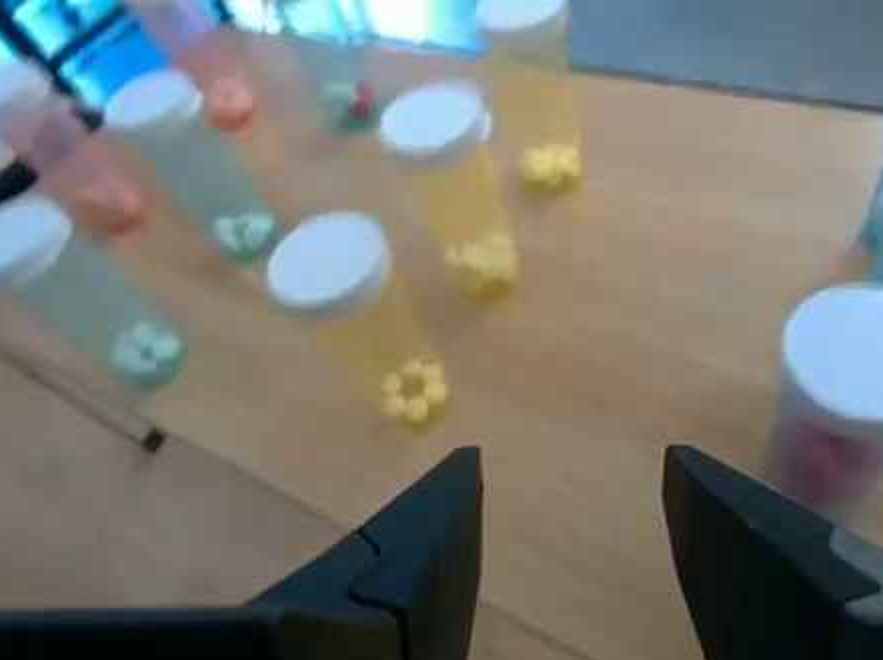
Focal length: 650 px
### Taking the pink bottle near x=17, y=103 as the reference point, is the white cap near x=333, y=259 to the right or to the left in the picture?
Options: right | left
right

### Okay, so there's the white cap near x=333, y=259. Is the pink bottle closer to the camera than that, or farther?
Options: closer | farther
farther

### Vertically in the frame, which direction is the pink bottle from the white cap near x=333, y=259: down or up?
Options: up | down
up

